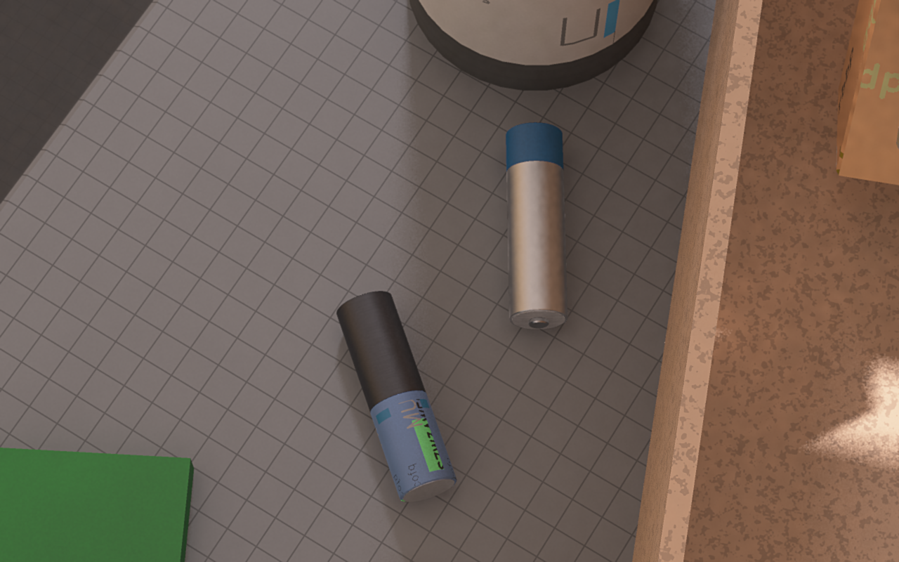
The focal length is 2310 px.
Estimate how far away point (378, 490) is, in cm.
55.4
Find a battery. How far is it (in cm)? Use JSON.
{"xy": [396, 396], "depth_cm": 54.8}
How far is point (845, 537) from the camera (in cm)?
54.7
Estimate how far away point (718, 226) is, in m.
0.449
